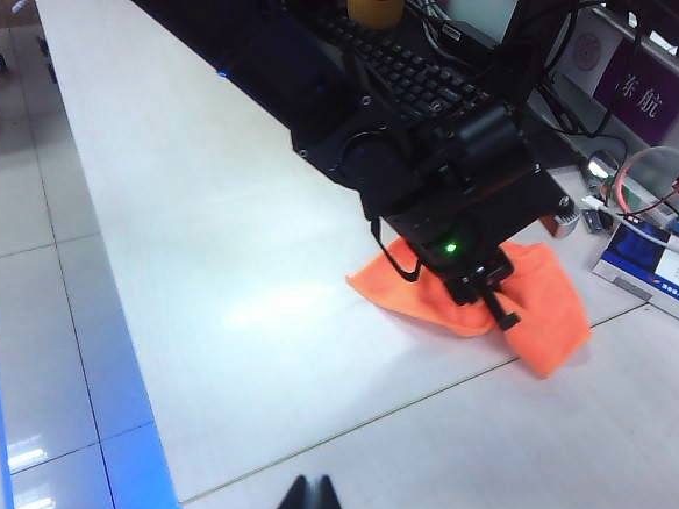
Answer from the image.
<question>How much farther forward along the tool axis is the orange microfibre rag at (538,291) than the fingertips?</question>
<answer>The orange microfibre rag at (538,291) is 0.360 meters ahead.</answer>
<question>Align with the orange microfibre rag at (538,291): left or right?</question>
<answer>It's right for the orange microfibre rag at (538,291).</answer>
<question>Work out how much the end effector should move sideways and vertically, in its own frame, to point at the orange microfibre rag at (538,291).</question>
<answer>The in-plane displacement from the gripper axis to the orange microfibre rag at (538,291) amounts to 0.169 meters right and 0.190 meters down.</answer>
